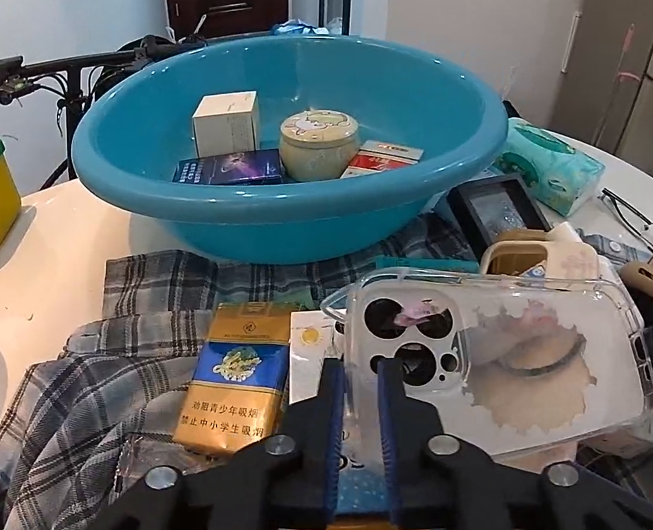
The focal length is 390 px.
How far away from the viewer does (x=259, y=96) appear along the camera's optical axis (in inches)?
15.74

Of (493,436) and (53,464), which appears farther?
(53,464)

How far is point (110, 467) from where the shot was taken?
0.15 m

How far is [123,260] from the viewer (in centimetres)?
25.6

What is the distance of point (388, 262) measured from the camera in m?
0.26

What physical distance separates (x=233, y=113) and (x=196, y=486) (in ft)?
1.01

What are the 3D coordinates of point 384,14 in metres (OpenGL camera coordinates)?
(0.193, 0.910, -1.188)

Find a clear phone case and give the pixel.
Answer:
[518,367]

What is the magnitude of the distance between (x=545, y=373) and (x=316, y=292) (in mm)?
152

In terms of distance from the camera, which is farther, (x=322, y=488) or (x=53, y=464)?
(x=53, y=464)

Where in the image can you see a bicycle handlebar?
(13,74)

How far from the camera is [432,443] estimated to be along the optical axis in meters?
0.07

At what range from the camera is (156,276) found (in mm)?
249

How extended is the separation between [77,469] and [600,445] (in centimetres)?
26.6

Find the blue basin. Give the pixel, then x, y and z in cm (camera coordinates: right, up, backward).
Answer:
(291, 216), at (-1.5, 2.1, -16.5)

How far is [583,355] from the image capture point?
131 millimetres

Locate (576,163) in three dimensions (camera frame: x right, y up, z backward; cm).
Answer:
(23.0, 9.7, -29.8)

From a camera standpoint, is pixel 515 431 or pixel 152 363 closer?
pixel 515 431

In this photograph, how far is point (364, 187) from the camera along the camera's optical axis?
169 millimetres

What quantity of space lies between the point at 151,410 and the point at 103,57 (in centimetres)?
58.3
